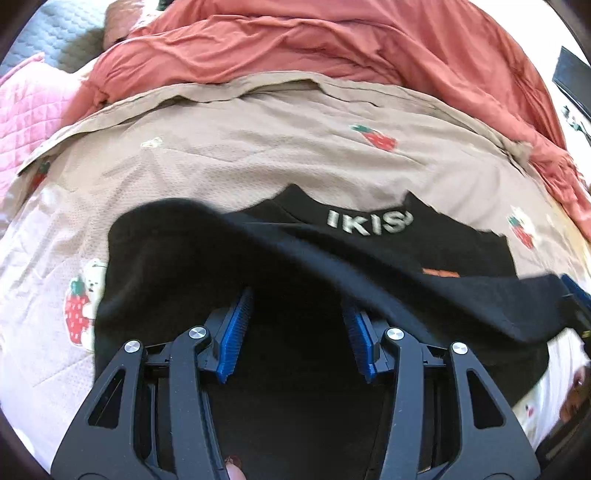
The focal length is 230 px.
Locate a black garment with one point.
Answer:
[191, 266]

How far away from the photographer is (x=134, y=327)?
0.12 meters

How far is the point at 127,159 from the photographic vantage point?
0.23 meters

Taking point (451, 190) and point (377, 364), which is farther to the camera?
point (451, 190)

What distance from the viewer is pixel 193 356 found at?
0.06 m

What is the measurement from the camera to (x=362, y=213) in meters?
0.20

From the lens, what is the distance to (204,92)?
12.10 inches

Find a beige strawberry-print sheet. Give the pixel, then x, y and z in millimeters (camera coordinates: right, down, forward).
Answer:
(259, 155), at (-40, -90, 239)

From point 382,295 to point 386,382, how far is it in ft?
0.15

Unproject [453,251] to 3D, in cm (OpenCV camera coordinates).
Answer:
(16.0, 1.5, 18.9)

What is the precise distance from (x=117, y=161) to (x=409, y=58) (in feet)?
1.88

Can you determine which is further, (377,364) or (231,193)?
(231,193)

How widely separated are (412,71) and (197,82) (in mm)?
446

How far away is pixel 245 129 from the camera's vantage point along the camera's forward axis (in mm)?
262

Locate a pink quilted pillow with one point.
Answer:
[21,118]

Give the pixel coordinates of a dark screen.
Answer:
(576, 80)

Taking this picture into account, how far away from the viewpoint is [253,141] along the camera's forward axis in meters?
0.25

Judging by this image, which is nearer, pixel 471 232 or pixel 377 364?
pixel 377 364

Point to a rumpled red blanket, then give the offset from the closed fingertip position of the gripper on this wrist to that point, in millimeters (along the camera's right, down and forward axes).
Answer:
(331, 47), offset (74, -410, 204)

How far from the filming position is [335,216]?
197 millimetres

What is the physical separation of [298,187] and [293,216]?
3.3 centimetres

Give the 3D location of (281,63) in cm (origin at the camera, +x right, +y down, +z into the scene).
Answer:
(-2.5, -32.1, 33.5)
